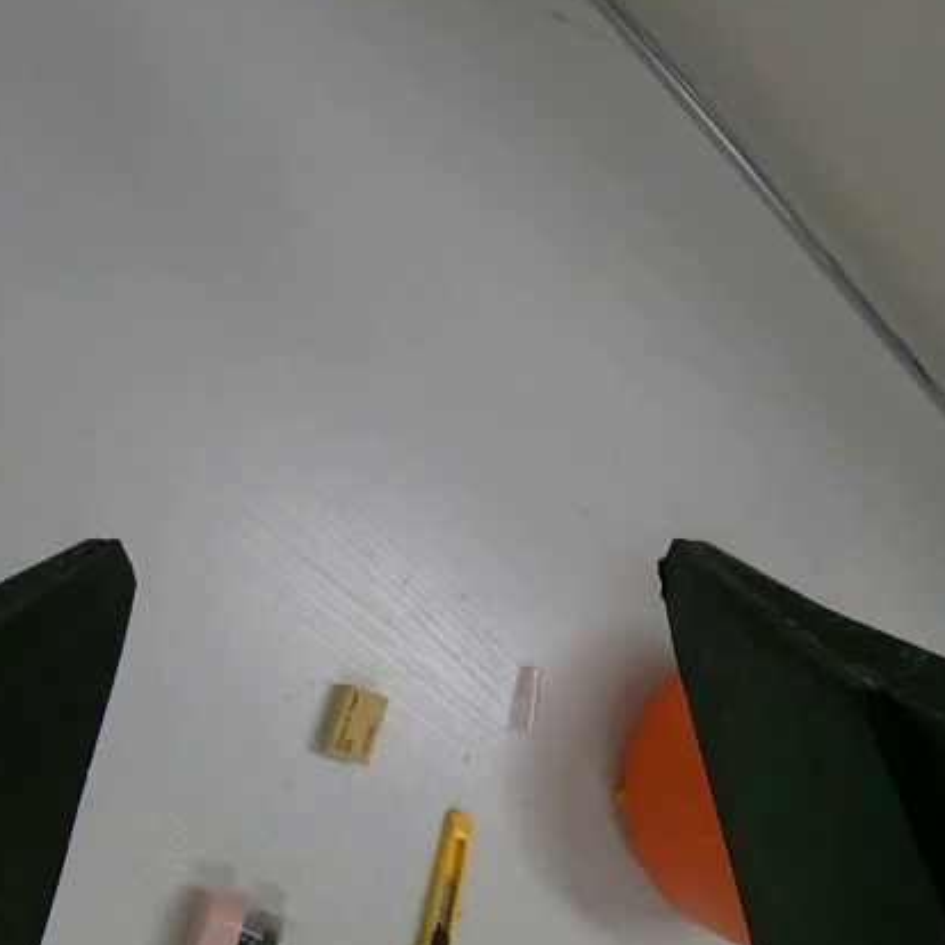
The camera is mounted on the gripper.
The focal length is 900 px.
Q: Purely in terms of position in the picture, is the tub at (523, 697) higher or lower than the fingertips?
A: lower
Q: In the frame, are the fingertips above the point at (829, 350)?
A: no
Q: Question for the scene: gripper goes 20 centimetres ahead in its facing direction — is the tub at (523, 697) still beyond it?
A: no
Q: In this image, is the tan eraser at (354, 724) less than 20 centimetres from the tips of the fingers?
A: no
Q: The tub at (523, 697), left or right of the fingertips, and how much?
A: right: 5.5 centimetres
